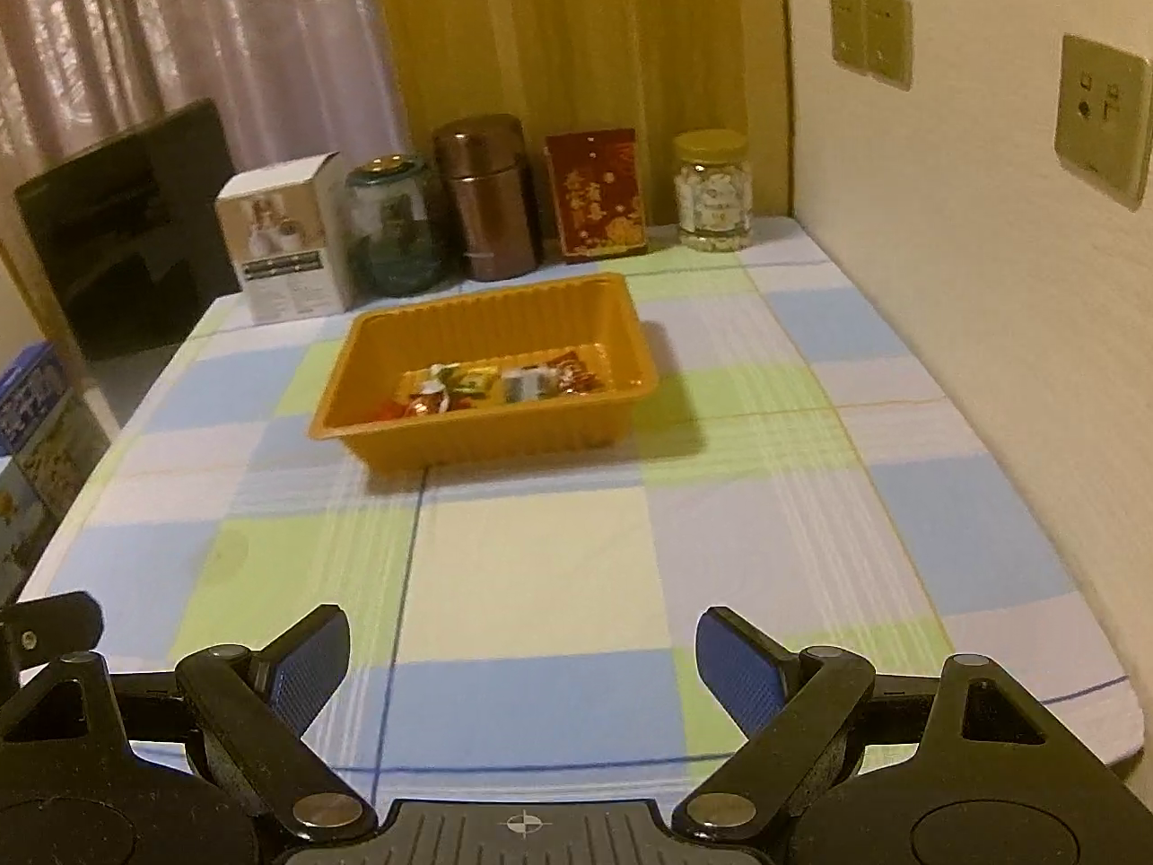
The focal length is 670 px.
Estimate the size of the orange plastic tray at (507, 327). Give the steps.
Physical size ≈ 26.9 cm
Edges: (320, 401), (649, 352)
Apparent size = √((649 − 320)² + (401 − 352)²) = 333 px
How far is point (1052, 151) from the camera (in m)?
0.31
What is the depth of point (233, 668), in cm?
8.9
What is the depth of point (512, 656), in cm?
39.7
